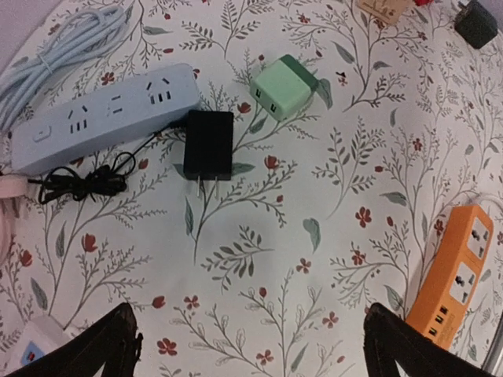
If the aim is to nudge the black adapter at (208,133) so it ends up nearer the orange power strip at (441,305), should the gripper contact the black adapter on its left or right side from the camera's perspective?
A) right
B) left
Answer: B
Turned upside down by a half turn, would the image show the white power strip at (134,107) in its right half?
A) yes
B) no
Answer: A
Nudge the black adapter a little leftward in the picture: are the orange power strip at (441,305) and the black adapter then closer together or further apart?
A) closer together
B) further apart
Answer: B
